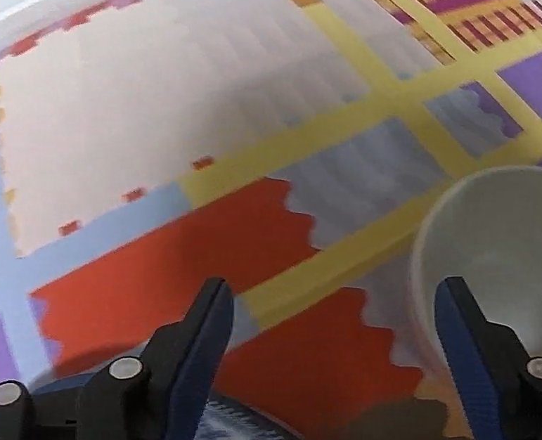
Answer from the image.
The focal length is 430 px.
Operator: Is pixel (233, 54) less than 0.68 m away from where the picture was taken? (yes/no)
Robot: Yes.
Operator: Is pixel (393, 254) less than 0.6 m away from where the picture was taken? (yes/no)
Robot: Yes.
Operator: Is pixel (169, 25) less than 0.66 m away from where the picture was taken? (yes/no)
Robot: Yes.
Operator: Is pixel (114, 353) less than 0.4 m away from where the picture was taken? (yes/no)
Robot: Yes.
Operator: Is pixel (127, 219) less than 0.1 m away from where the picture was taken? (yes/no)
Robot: No.
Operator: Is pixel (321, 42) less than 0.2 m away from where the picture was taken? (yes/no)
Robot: No.
